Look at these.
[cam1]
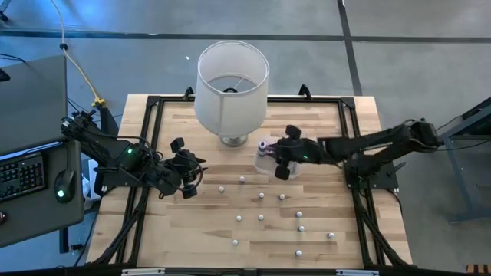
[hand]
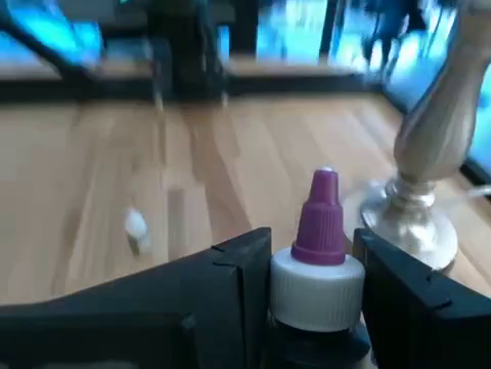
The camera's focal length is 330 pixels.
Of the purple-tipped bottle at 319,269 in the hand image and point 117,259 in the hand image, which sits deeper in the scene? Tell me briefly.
That would be point 117,259 in the hand image.
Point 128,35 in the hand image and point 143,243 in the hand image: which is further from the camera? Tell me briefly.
Point 128,35 in the hand image is the farther one.
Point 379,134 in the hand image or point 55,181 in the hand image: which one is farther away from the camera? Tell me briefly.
That would be point 379,134 in the hand image.
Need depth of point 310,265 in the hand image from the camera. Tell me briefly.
It's 83 millimeters away.
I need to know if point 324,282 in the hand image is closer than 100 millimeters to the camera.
yes
